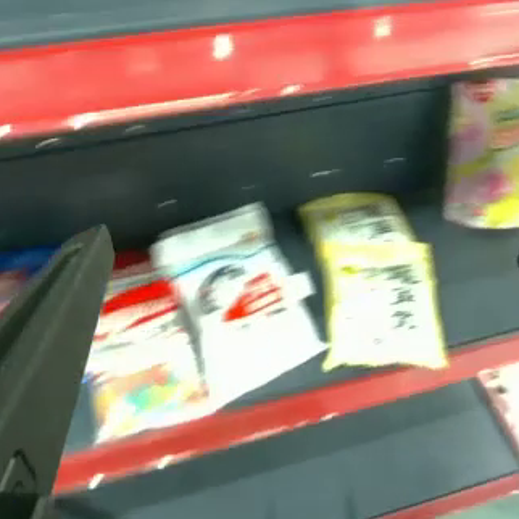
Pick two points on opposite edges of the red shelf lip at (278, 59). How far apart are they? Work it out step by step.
Actual size ≈ 3.9 cm
Edge pixels: (274, 19), (283, 94)
Size in pixels = sqrt((283 - 274)^2 + (94 - 19)^2) = 76 px
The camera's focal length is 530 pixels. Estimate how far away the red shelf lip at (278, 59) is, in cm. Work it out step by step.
Distance from the camera = focal length * actual size / size in pixels = 530 * 3.9 / 76 = 27.2 cm
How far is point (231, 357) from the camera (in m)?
0.596
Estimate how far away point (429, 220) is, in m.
0.785
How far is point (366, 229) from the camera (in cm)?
74.1
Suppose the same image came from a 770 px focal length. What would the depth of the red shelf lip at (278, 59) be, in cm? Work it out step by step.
Distance from the camera = focal length * actual size / size in pixels = 770 * 3.9 / 76 = 39.5 cm
